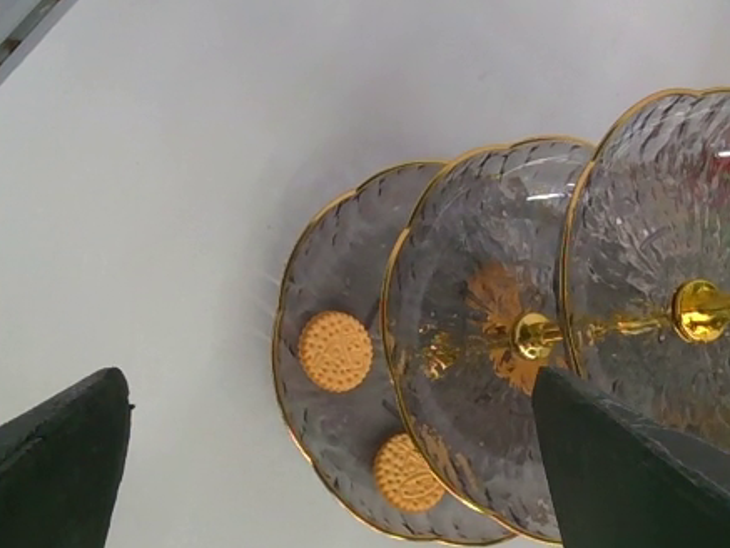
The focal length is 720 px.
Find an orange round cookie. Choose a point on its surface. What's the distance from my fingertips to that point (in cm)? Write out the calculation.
Where the fingertips would meet: pixel (331, 382), depth ≈ 14.9 cm
Orange round cookie: pixel (333, 345), depth ≈ 44.0 cm
Ahead = object depth - fingertip depth = 44.0 - 14.9 = 29.1 cm
Right of the fingertips ≈ -0.2 cm
Down from the fingertips ≈ 1.2 cm
Total distance = sqrt(ahead^2 + right^2 + down^2) = sqrt(29.1^2 + (-0.2)^2 + 1.2^2) = 29.1 cm
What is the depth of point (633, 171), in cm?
24.2
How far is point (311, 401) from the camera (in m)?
0.44
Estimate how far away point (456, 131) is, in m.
0.51
